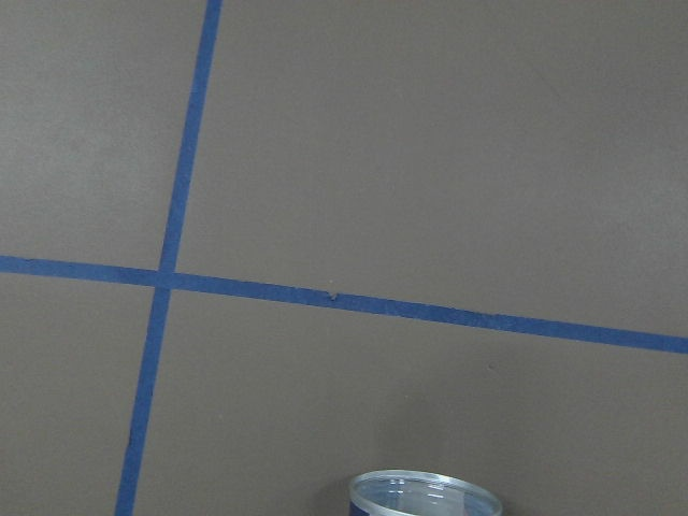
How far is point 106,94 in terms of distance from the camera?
276mm

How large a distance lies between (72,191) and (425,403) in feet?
0.730

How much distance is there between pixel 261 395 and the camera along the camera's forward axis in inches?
10.51

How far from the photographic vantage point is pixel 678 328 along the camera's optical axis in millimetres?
266

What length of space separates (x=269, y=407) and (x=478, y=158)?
0.177 m

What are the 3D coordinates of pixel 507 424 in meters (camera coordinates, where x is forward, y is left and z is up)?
(0.265, -0.087, -0.087)

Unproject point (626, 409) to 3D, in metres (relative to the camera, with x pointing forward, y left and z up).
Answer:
(0.264, -0.150, -0.079)

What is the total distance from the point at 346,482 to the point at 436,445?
52 millimetres

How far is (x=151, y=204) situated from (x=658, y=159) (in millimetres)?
279

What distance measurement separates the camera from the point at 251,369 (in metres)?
0.267

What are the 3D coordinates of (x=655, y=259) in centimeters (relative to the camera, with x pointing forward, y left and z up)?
(26.9, -16.8, 0.0)

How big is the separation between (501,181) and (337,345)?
128 millimetres

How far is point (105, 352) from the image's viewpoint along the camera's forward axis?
0.879 ft

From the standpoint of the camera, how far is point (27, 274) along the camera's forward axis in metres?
0.269

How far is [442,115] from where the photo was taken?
0.276m

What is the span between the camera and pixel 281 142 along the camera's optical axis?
0.271 metres

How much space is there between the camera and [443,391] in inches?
10.51

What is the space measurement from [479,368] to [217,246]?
15.5cm
